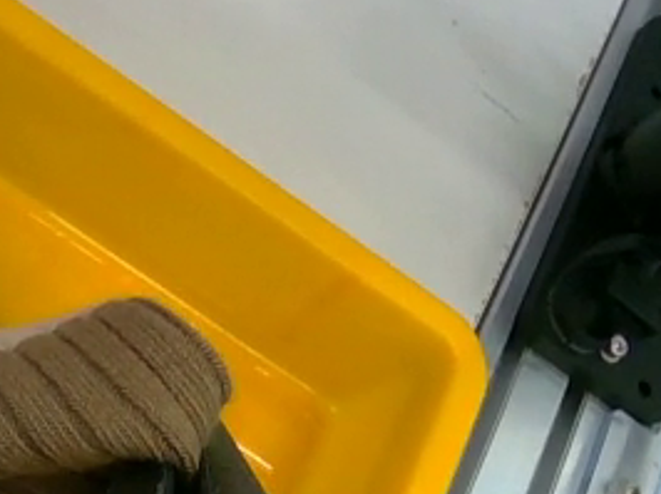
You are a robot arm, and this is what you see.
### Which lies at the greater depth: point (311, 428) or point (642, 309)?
point (642, 309)

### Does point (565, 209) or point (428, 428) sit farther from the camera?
point (565, 209)

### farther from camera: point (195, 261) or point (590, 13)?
point (590, 13)

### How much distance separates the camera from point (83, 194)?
roughly 28.7 centimeters

